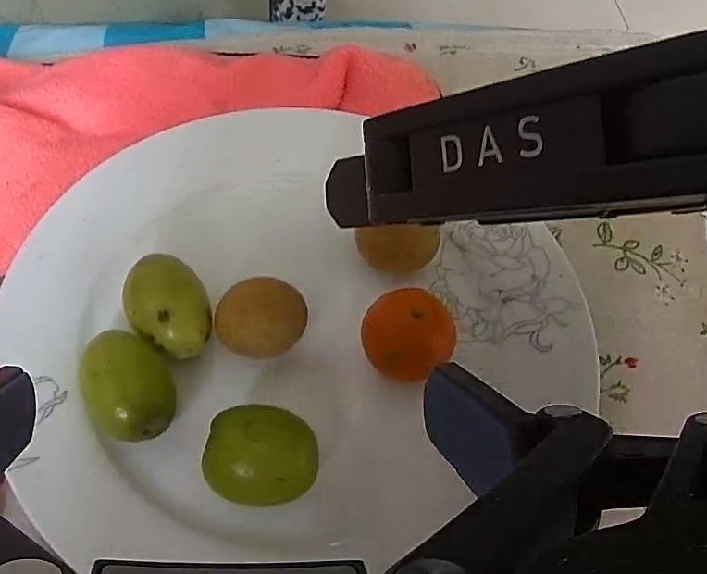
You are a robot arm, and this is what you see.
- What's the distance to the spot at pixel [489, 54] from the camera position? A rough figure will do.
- 342 mm
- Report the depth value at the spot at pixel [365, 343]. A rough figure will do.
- 217 mm
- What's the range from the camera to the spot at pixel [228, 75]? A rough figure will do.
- 286 mm
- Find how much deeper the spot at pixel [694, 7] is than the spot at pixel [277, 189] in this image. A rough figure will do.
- 759 mm
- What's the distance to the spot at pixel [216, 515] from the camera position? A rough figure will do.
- 193 mm
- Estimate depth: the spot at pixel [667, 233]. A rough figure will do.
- 283 mm
